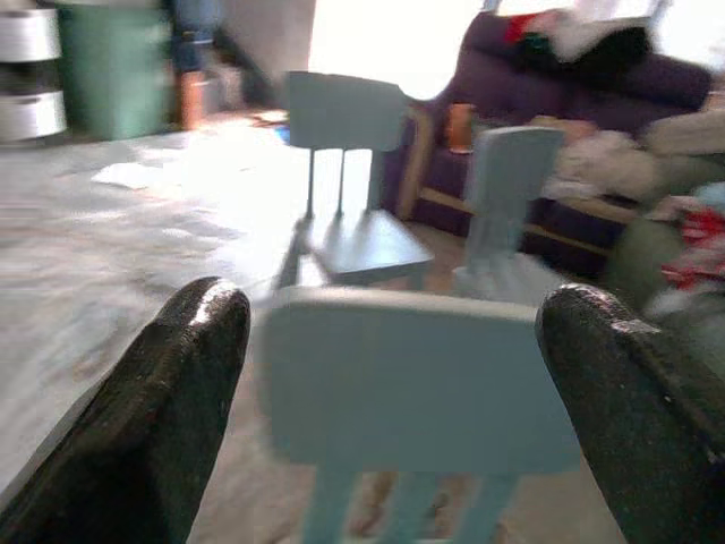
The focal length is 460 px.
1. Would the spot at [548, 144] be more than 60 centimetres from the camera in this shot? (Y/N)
Y
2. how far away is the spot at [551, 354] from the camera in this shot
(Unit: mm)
It's roughly 104 millimetres from the lens.
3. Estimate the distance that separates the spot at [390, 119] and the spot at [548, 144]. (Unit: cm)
About 36.4 centimetres, straight-line.
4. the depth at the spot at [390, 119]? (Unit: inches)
43.3 inches, roughly.
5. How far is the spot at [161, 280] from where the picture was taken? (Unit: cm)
About 117.7 centimetres from the camera.
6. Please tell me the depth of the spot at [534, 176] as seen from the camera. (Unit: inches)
Close to 40.7 inches.
